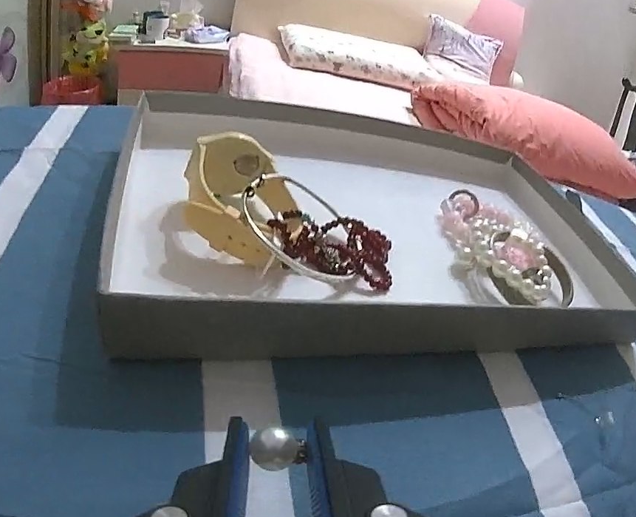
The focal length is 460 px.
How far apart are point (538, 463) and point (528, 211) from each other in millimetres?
254

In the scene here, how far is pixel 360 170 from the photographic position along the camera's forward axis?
13.25 inches

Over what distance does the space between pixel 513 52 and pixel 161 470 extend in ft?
8.59

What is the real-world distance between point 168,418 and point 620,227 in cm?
51.9

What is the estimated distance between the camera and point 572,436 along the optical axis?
18.4 cm

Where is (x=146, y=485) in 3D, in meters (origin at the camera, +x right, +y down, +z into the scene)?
(-0.054, 0.071, 0.123)

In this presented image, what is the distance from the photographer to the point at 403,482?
14.7cm

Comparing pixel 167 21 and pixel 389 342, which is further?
pixel 167 21

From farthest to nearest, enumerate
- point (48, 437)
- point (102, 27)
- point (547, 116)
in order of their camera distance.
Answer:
point (102, 27) → point (547, 116) → point (48, 437)

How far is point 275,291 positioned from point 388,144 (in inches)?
7.75

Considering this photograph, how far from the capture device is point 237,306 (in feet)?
0.50

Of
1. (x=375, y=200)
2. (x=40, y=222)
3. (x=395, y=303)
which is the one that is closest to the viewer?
(x=395, y=303)

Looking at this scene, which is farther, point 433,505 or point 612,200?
point 612,200

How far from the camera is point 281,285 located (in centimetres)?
21.2

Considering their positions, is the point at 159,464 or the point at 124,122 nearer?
the point at 159,464

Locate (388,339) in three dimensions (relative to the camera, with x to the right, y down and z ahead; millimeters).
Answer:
(29, 33, 183)

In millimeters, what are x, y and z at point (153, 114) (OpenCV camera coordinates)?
(-112, -104, 293)

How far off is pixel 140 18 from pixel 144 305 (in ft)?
6.95

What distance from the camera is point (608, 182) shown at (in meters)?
1.23

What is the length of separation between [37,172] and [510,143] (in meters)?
1.17

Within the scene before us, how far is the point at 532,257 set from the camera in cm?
27.4

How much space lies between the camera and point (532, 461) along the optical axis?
16.7 cm

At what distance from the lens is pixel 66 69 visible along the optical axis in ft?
5.62
